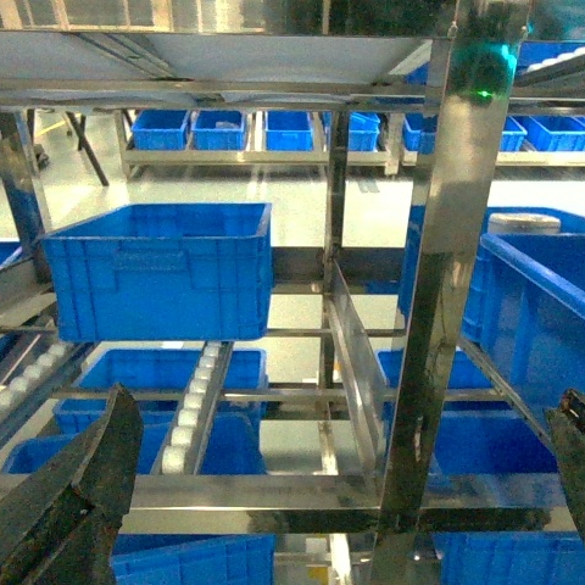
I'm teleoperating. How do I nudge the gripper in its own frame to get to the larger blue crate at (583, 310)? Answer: 242 mm to the right, 157 mm down, 297 mm forward
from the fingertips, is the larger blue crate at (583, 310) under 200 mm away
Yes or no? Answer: no
